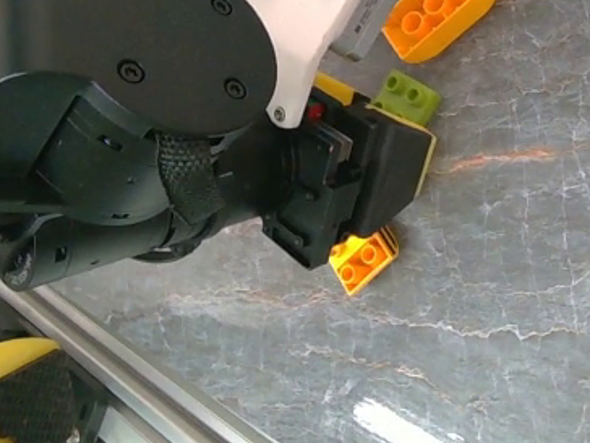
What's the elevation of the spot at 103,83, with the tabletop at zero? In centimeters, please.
21.8 centimetres
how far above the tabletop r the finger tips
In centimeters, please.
21.3 centimetres
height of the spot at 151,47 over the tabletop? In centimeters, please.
20.7 centimetres
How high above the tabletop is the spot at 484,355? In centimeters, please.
0.0 centimetres
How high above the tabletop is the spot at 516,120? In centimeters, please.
0.0 centimetres
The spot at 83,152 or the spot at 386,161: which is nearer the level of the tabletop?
the spot at 386,161
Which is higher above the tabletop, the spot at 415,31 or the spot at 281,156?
the spot at 281,156
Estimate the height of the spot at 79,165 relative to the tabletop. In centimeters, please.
20.4 centimetres
